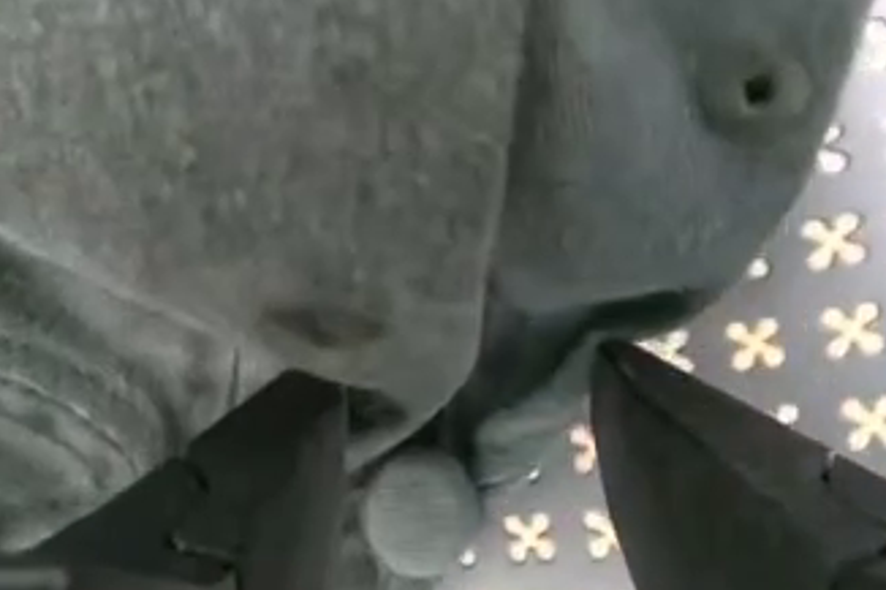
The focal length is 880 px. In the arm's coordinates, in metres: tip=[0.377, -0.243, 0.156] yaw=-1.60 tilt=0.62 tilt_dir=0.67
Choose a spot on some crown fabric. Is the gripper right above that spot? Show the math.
Crown fabric: pixel (528, 322)
Spot straight below the gripper: (464, 379)
Offset right in the picture ~ 0.012 m
Offset up in the picture ~ 0.006 m
Picture right, in the arm's axes = (cos(yaw), sin(yaw)) = (cos(-1.60), sin(-1.60)) = (-0.029, -1.000)
Picture up, in the arm's axes = (-sin(yaw), cos(yaw)) = (1.000, -0.029)
Move = offset right * picture right + offset up * picture up = 0.012 * (-0.029, -1.000) + 0.006 * (1.000, -0.029) = (0.006, -0.012) m
New position = tip + move = (0.377, -0.243) + (0.006, -0.012) = (0.383, -0.255) m
Length of the move = sqrt(0.006**2 + (-0.012)**2) = 0.013 m
Lined up (within 0.02 m)? 0.013 < 0.02, so yes
